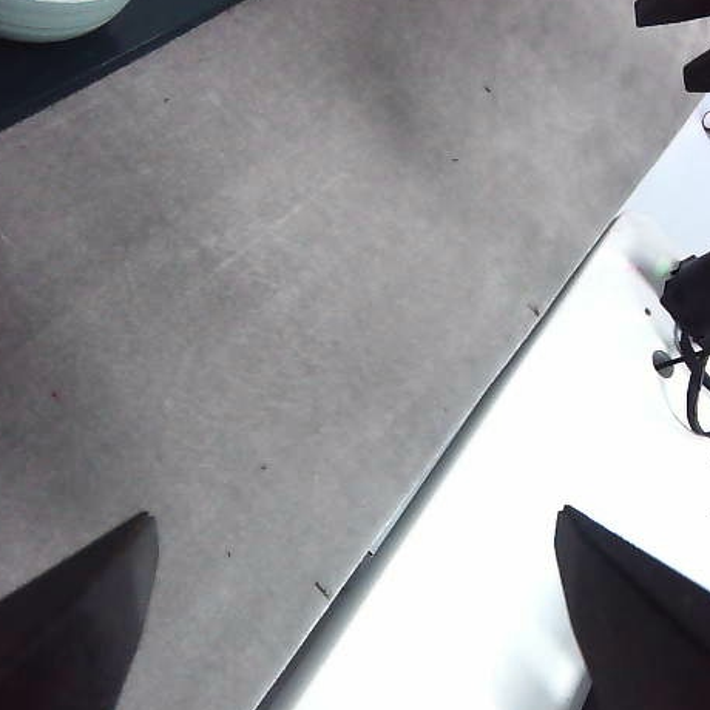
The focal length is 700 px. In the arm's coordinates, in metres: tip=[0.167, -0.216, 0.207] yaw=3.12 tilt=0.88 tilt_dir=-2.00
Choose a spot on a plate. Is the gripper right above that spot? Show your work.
Plate: pixel (47, 14)
Where the gripper would land: (159, 617)
Offset right in the image ≈ -0.081 m
Offset up in the image ≈ 0.221 m
Image right, in the arm's axes = (cos(yaw), sin(yaw)) = (cos(3.12), sin(3.12)) = (-1.000, 0.022)
Image up, in the arm's axes = (-sin(yaw), cos(yaw)) = (-0.022, -1.000)
Move = offset right × image right + offset up × image up = -0.081 × (-1.000, 0.022) + 0.221 × (-0.022, -1.000) = (0.076, -0.223) m
Goal = tip + move = (0.167, -0.216) + (0.076, -0.223) = (0.243, -0.439) m
Distance to move = √(0.076² + (-0.223)²) = 0.236 m
Lined up (within 0.02 m)? 0.236 ≥ 0.02, so no
